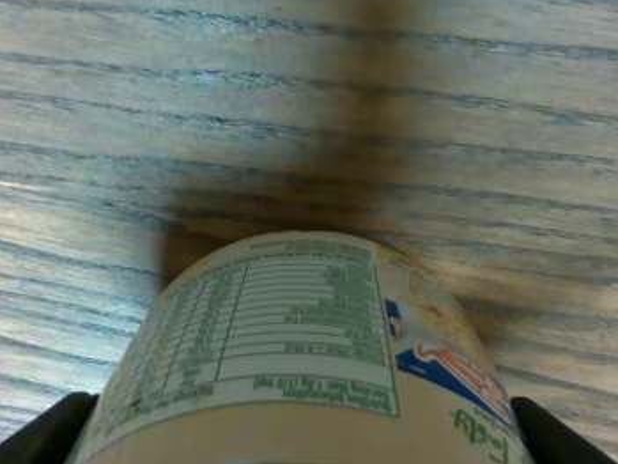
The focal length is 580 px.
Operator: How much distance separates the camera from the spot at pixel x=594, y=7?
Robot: Roughly 0.089 meters.
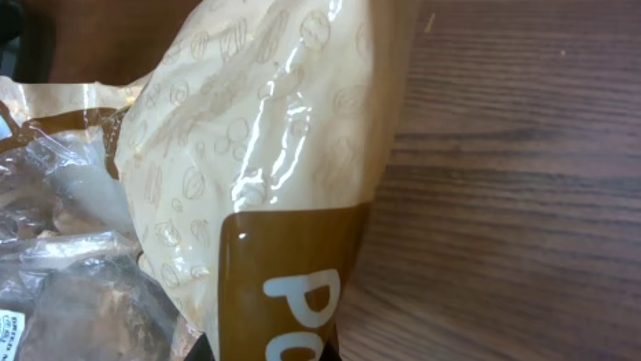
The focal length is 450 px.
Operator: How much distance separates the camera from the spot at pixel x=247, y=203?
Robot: Roughly 0.068 meters.
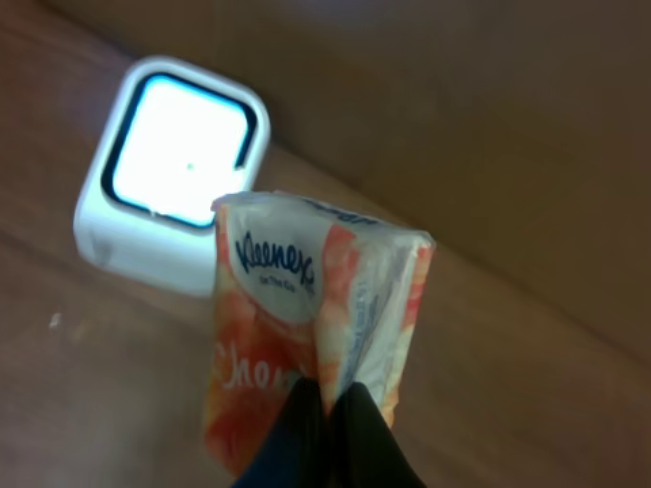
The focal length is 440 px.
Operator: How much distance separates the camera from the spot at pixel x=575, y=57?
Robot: Roughly 0.211 meters.
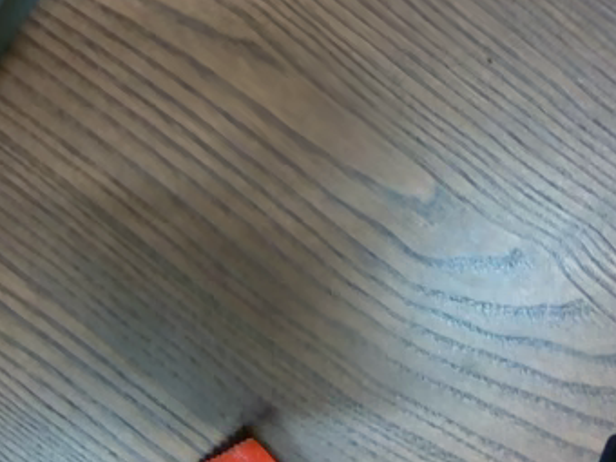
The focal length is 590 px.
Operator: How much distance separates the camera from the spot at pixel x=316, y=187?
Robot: Roughly 0.220 meters.
